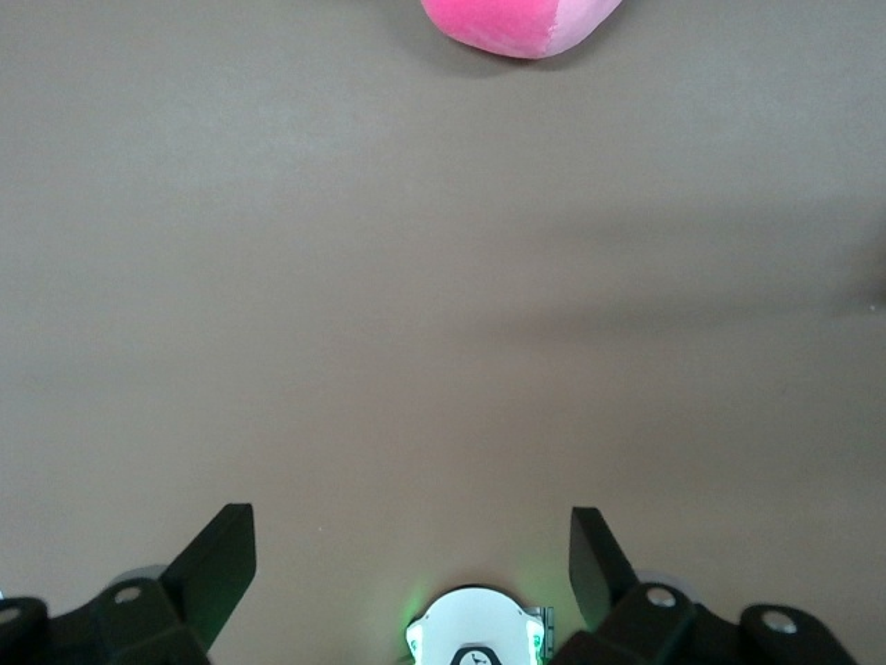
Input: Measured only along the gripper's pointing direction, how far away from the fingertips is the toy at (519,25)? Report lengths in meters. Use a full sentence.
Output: Projected onto the approach axis, the distance from the fingertips to the toy at (519,25) comes to 0.284 meters.
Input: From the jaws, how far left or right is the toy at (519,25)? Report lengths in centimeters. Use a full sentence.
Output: Lining my fingers up with the toy at (519,25) takes a sideways move of 6.7 centimeters to the right.
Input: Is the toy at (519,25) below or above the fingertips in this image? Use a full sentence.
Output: The toy at (519,25) appears above the fingertips in the image.
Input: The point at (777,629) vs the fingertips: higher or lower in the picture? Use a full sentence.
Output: In the picture, the point at (777,629) appears lower than the fingertips.
